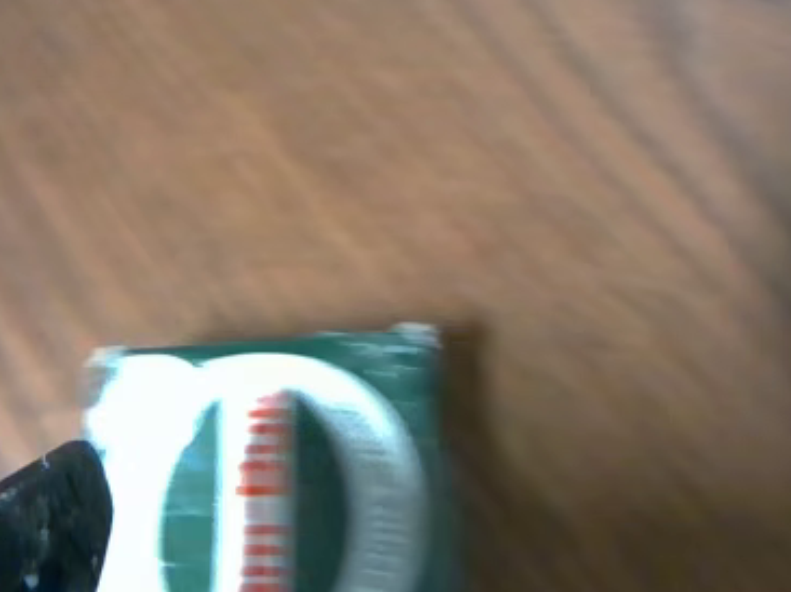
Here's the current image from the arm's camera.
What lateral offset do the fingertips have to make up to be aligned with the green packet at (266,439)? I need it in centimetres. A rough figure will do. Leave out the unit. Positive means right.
-3

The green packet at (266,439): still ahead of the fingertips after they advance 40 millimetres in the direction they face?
no

